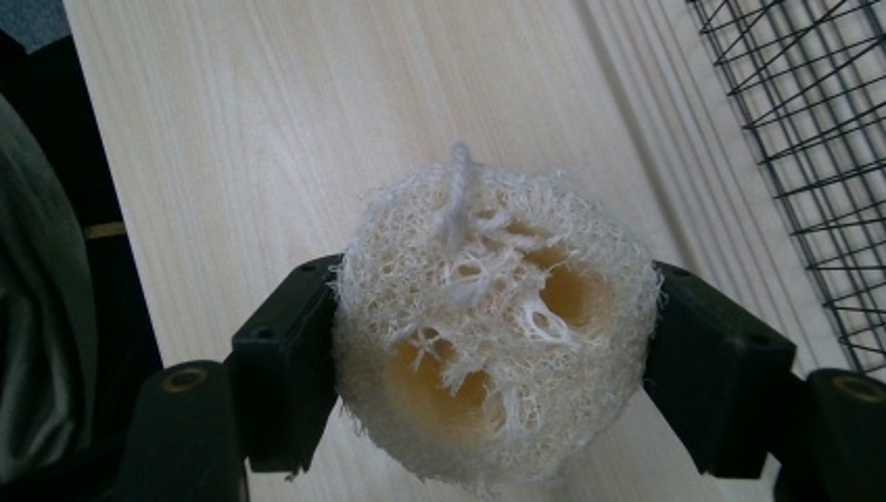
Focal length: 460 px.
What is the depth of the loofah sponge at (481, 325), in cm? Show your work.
Actual size ≈ 5.1 cm
Edge pixels: (338, 273), (638, 384)
Size in the image = √((638 - 338)² + (384 - 273)²) = 320 px
Depth = focal length · actual size / size in the image = 460 · 5.1 / 320 = 7.3 cm
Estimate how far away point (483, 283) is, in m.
0.068
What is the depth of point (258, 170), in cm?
18.9
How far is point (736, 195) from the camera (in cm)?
16.3
